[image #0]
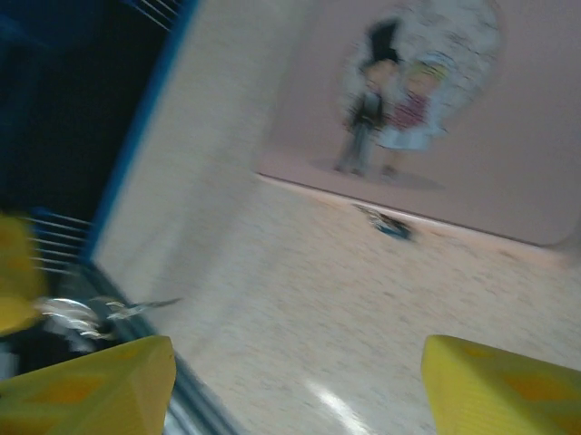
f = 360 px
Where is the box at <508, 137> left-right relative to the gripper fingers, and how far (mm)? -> Right: 117 mm
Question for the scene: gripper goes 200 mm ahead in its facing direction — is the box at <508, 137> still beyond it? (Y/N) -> N
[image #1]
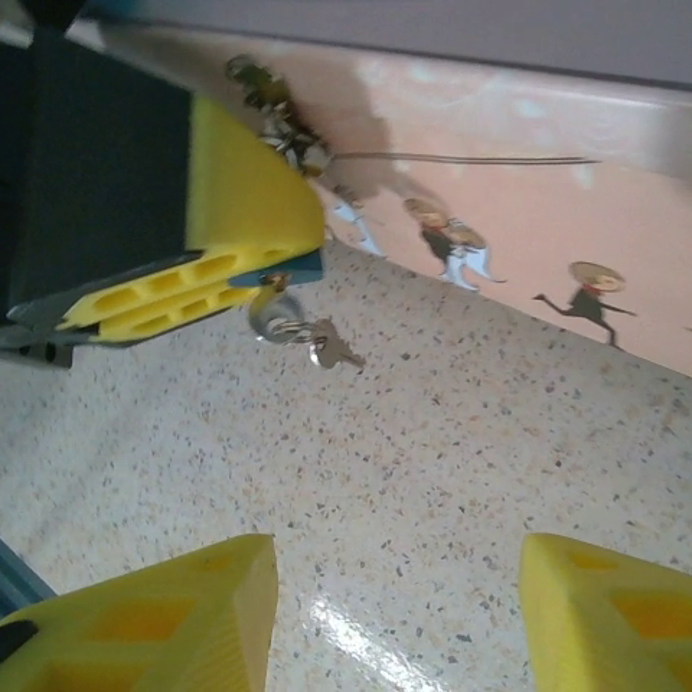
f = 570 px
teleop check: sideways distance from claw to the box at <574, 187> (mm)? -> Right: 34 mm
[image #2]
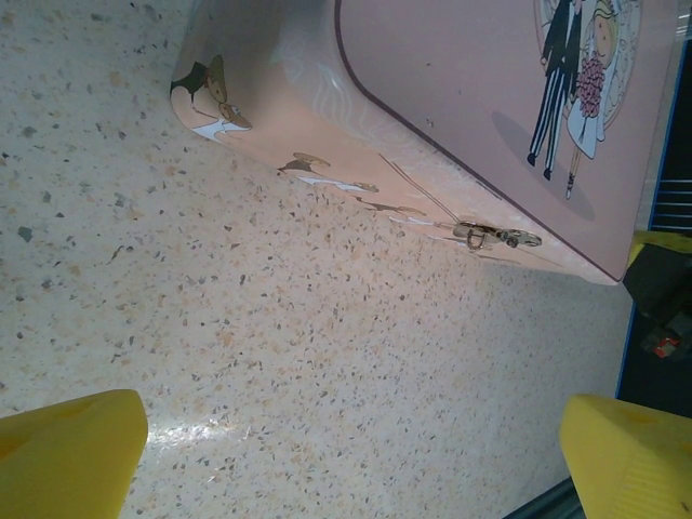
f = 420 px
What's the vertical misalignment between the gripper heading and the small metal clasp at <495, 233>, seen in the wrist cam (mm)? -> Up: 4 mm
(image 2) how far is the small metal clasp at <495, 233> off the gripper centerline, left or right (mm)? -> Right: 58 mm
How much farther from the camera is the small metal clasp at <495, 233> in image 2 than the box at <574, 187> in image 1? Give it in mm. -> 63 mm
